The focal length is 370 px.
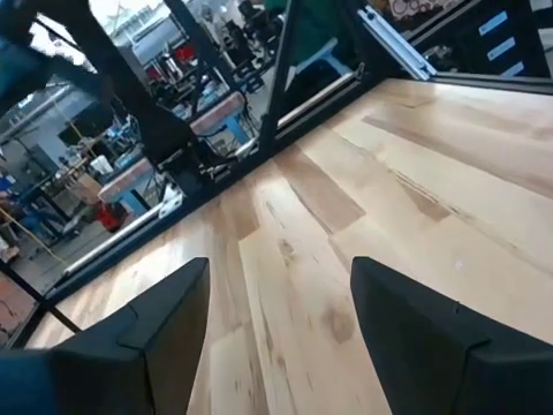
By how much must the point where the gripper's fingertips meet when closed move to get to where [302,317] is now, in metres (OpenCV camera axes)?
(0.016, 0.063, 0.173)

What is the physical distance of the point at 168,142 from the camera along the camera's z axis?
1.885 feet

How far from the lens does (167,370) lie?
0.067 meters

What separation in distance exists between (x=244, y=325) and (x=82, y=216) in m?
4.336

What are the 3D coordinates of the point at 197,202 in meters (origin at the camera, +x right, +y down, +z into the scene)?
(-0.137, -0.009, 0.637)

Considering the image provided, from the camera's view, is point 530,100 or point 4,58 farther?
point 530,100

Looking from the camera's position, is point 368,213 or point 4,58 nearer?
point 4,58

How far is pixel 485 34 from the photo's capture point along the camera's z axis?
2.008 feet

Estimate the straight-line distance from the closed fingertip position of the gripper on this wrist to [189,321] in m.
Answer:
0.037

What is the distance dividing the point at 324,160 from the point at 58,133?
3.958 meters

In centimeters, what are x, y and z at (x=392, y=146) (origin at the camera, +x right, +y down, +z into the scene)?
(12.7, -6.7, 42.1)

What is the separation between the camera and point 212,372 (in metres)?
0.287

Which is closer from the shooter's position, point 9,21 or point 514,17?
point 9,21

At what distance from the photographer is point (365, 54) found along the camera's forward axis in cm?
59.9

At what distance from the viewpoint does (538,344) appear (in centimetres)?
6.3

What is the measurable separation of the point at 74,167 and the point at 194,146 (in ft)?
12.358

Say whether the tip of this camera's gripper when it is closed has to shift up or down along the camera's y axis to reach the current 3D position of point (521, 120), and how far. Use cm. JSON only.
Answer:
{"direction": "up", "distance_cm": 9.4}

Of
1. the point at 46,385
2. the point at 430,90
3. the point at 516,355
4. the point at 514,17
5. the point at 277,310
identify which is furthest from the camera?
the point at 514,17

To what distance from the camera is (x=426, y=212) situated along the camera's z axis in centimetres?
30.1

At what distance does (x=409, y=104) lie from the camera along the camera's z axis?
1.597 feet

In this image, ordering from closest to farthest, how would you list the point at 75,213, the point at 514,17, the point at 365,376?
the point at 365,376 → the point at 514,17 → the point at 75,213

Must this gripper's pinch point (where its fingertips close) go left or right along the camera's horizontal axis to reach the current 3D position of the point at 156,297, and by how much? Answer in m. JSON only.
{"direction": "left", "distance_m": 0.027}

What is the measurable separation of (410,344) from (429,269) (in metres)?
0.193

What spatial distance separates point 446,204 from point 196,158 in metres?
0.428

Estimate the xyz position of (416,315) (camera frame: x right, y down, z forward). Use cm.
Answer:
(2.7, 2.1, 7.5)

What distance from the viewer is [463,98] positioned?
1.375 ft

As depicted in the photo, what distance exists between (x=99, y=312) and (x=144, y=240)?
0.539ft
